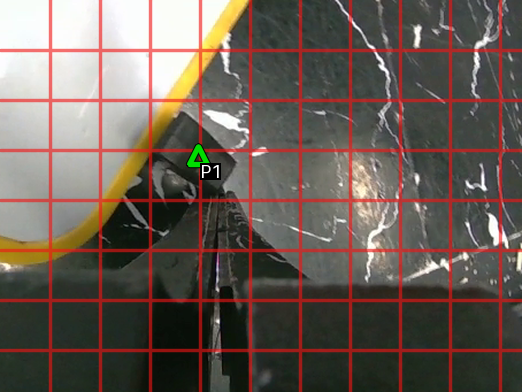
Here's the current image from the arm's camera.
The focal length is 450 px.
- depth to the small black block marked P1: 13.9 centimetres
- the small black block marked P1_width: 1.5 centimetres
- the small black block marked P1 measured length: 2.5 centimetres
